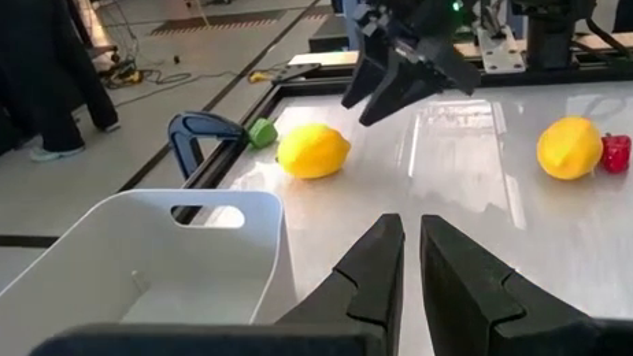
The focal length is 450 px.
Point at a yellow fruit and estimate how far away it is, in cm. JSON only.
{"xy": [570, 143], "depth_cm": 36.6}
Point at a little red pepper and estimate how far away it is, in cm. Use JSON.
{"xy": [615, 143], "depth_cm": 38.6}
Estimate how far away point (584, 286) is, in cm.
29.2
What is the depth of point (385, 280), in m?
0.07
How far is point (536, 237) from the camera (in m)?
0.34
